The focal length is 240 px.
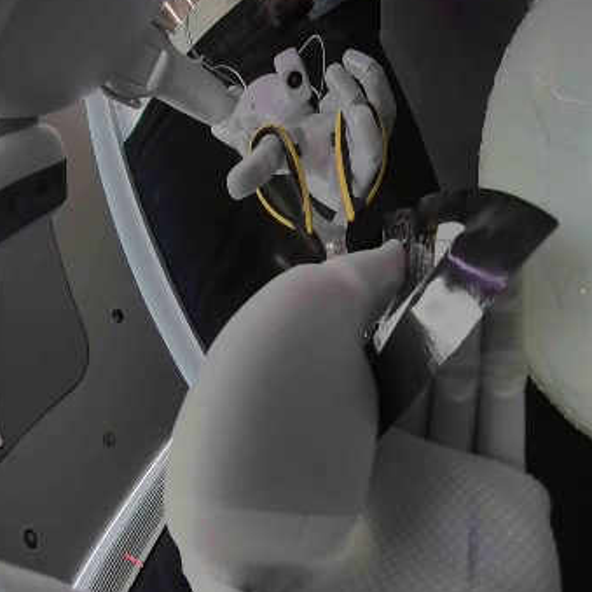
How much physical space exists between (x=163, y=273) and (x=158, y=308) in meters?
0.213

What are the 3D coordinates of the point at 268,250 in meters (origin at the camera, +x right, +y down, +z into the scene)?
(-0.169, -0.217, 1.421)

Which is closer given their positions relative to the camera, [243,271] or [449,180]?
[449,180]

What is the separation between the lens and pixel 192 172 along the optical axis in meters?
1.403

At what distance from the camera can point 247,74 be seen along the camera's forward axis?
107.0 centimetres

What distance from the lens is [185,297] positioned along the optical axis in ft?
5.722

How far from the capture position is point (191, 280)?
1.669 m

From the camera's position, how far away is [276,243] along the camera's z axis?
139.0 centimetres

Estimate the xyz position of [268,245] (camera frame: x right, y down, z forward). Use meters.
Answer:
(-0.168, -0.240, 1.409)

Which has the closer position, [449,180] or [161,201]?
[449,180]

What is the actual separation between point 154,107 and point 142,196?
0.520 m

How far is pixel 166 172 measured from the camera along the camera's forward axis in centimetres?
145.4

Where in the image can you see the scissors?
[306, 206]

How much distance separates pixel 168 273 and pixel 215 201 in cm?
62.7

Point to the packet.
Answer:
[451,264]

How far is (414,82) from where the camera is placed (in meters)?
0.402

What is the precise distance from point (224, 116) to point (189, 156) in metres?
1.199

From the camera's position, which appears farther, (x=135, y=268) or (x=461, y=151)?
(x=135, y=268)

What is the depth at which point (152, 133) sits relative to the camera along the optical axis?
55.09 inches
